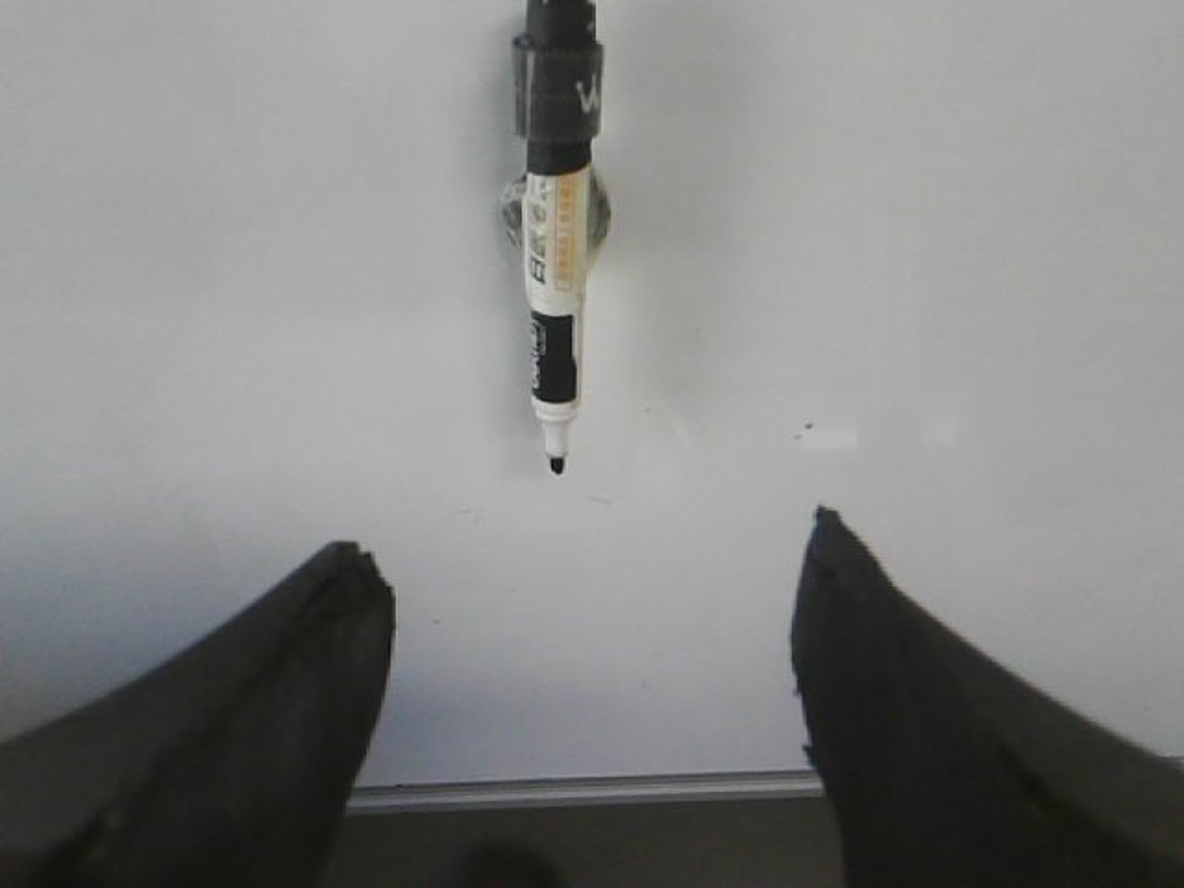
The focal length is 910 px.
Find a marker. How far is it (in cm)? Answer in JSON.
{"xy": [557, 50], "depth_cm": 21.0}
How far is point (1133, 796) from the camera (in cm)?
6.7
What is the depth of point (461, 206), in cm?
25.8
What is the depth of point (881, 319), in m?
0.283
